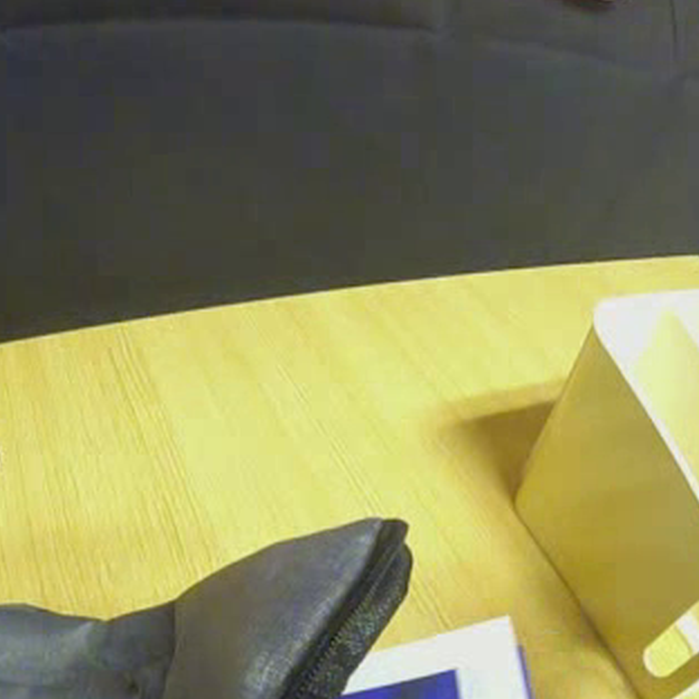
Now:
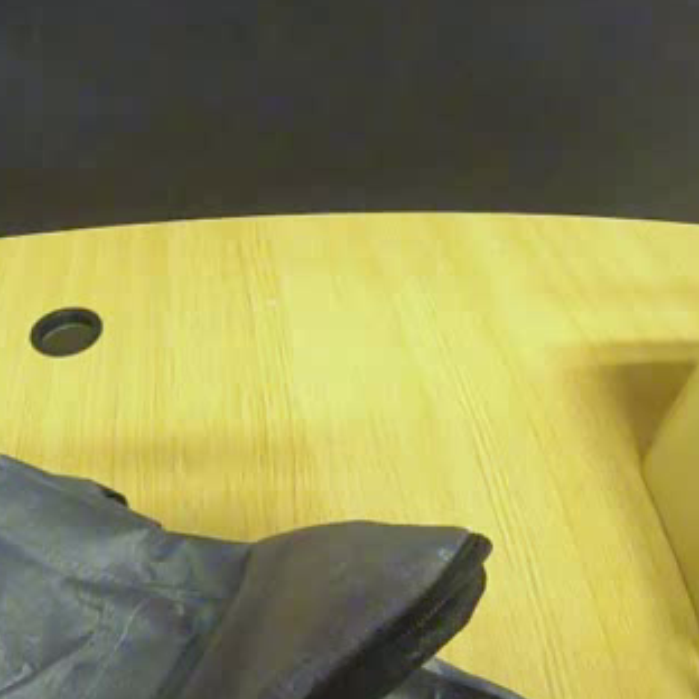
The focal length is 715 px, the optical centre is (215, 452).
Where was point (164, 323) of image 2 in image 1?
[56, 441]
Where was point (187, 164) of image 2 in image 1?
[51, 278]
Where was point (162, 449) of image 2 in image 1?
[83, 564]
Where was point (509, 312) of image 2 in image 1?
[368, 385]
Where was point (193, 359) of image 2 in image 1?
[91, 473]
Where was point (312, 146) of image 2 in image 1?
[167, 250]
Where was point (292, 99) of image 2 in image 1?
[148, 209]
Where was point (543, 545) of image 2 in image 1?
[441, 588]
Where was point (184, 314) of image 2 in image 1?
[73, 430]
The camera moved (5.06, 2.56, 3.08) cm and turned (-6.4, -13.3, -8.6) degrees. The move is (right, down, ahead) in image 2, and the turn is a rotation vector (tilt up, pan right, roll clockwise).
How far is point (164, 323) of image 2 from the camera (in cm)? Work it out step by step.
Match in image 1: (56, 441)
Lens distortion: too large to triangulate
Depth ≈ 54.0 cm
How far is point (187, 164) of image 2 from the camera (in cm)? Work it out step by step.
Match in image 1: (51, 278)
Lens distortion: too large to triangulate
Depth ≈ 55.2 cm
